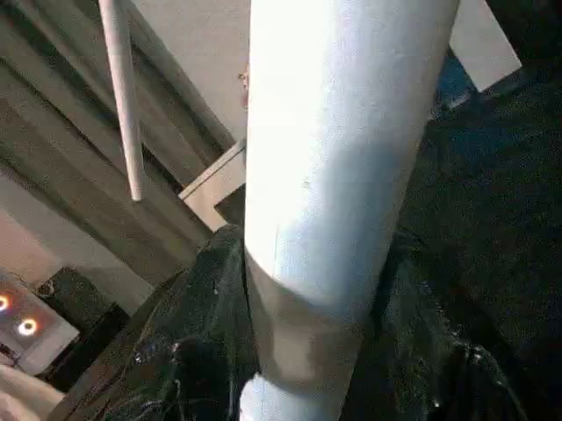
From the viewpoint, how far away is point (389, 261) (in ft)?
0.317

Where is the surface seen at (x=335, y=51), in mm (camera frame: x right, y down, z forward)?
(10, -31, 66)

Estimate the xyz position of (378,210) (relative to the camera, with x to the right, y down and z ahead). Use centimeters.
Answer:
(2.3, -0.1, 8.3)

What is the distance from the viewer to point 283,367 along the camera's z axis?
0.103 metres

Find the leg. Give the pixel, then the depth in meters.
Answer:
(335, 175), 0.076 meters

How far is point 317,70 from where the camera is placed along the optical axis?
68 millimetres

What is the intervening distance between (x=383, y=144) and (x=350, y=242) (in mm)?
25

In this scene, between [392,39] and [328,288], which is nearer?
[392,39]

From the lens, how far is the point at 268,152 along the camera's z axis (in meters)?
0.080

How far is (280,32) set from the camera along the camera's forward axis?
68mm

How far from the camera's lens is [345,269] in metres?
0.088

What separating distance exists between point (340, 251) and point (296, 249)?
1.1 cm

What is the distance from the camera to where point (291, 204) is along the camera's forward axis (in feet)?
0.267

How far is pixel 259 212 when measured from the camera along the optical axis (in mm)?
88

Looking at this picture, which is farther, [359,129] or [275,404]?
[275,404]
